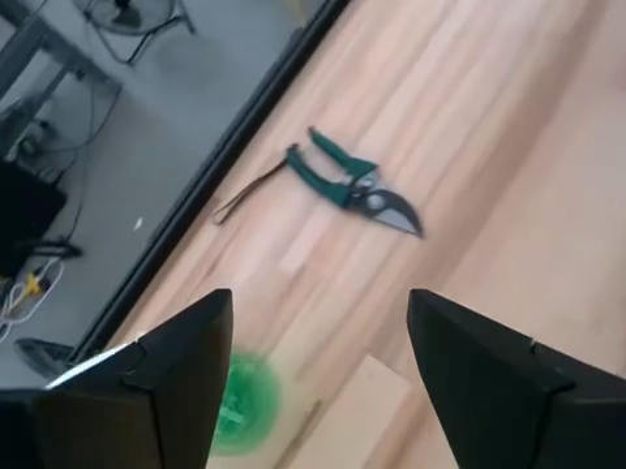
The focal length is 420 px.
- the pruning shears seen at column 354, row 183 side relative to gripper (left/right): right
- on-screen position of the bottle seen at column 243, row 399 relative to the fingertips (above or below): below
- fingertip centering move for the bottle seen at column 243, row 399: 1.8 inches left; 7.5 inches down
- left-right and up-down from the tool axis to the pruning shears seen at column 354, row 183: 2.0 inches right; 1.1 inches down
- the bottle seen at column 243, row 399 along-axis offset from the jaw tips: 7.4 inches
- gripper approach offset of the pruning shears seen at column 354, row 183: 11.0 inches
